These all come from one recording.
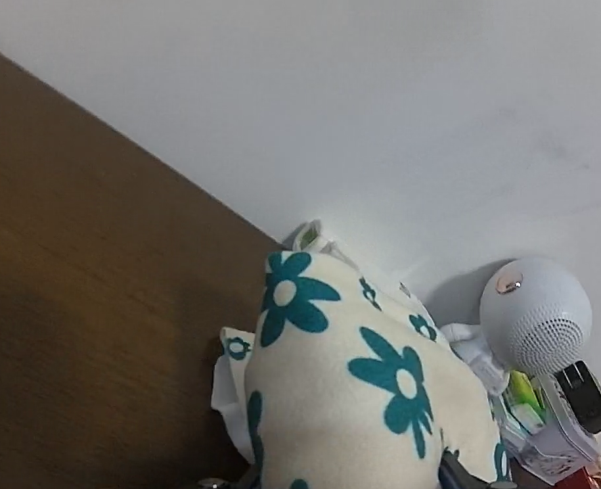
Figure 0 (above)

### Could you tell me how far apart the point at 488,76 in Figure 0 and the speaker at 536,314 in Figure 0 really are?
14.7 centimetres

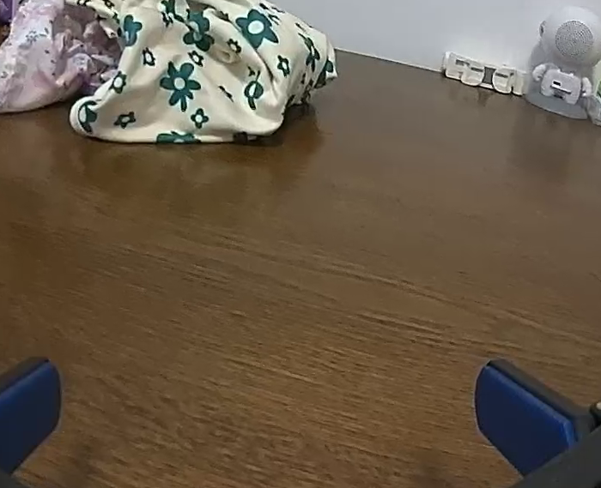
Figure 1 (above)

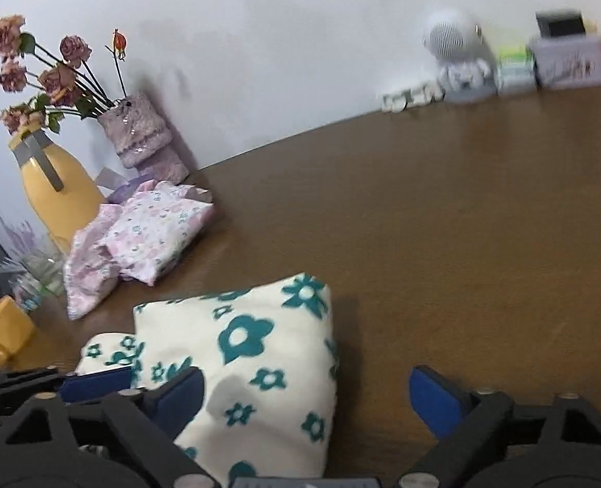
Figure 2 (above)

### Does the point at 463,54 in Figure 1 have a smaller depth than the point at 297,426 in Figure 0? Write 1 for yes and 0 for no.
0

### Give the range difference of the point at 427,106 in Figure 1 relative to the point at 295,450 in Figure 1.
41.0 centimetres

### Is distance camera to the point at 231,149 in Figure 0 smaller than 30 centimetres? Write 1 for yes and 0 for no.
1

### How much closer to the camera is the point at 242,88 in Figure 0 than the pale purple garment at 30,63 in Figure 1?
18.1 centimetres

